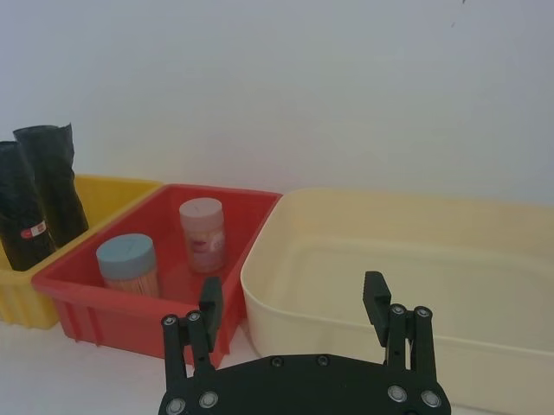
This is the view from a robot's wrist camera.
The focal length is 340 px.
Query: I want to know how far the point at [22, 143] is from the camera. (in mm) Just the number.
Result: 388
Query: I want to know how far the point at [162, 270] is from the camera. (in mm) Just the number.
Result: 413
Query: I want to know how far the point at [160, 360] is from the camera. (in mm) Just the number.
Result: 299
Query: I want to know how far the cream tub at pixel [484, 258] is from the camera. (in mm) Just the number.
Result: 431
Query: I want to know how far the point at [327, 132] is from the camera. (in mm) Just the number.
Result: 475
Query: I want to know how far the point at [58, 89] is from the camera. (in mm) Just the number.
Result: 535
